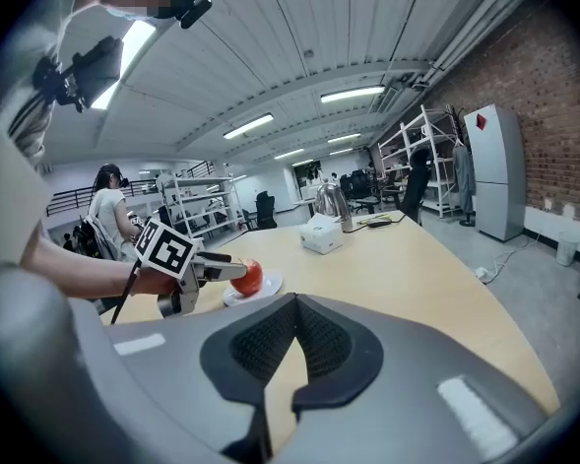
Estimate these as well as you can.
please estimate depth for the tissue box at [324, 235]
Roughly is fine. About 44 cm
does pixel [172, 138] sit closer to the lens than the plate at [269, 289] does
Yes or no? No
Please report the distance between the lens and the apple at [246, 279]. Roughly is fine. About 32 cm
Which of pixel [293, 183] and pixel [407, 263] is at the greater distance from the camera? Pixel [293, 183]
